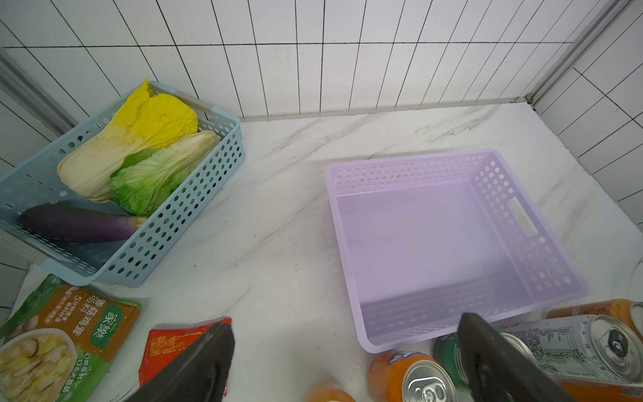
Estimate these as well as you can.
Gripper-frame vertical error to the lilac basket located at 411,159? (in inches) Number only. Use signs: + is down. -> +1.2
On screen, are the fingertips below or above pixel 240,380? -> above
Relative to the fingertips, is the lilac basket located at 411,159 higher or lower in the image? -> higher
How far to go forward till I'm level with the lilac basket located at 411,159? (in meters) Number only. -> 0.322
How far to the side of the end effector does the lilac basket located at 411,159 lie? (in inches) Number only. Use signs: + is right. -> +5.4
